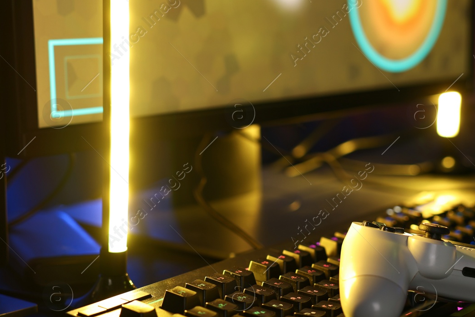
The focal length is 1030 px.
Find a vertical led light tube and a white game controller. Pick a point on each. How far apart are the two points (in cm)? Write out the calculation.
Vertical led light tube: at (449, 114), depth ≈ 117.9 cm
White game controller: at (467, 281), depth ≈ 61.6 cm
Gap across the image ≈ 15.9 cm
Depth gap = 117.9 - 61.6 = 56.3 cm
Total distance = √(gap across the image² + depth gap²) = √(15.9² + 56.3²) = 58.5 cm
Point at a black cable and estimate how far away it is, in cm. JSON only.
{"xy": [210, 208], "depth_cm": 86.9}
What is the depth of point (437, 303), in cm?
64.1
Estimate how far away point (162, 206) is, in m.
0.921
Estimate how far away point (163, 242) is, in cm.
82.7
